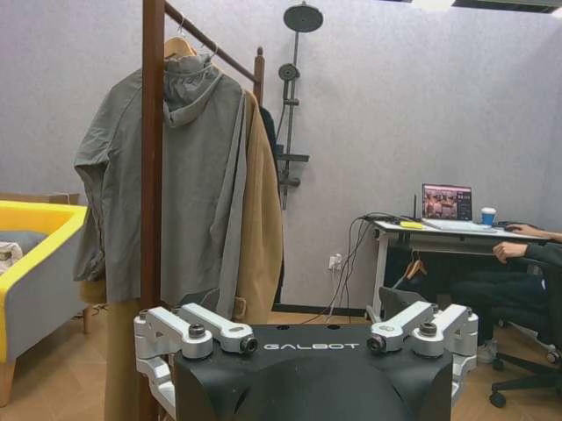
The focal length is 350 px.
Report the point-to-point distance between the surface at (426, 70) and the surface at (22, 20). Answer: around 2.72 meters
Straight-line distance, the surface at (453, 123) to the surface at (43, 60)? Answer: around 2.83 meters
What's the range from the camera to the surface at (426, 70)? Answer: around 2.35 meters
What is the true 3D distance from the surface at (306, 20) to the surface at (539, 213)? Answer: around 2.10 meters
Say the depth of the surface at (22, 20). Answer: around 2.28 meters
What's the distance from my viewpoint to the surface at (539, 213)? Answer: around 2.47 meters
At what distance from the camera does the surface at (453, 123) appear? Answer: around 2.40 meters
